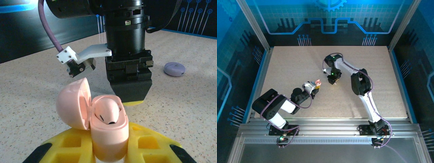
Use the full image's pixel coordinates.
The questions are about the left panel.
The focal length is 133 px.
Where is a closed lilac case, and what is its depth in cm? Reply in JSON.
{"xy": [174, 68], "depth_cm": 31.9}
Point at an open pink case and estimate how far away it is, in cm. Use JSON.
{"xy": [110, 134], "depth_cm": 6.0}
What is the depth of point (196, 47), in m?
0.471
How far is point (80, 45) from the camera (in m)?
0.539
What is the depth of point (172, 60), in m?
0.396
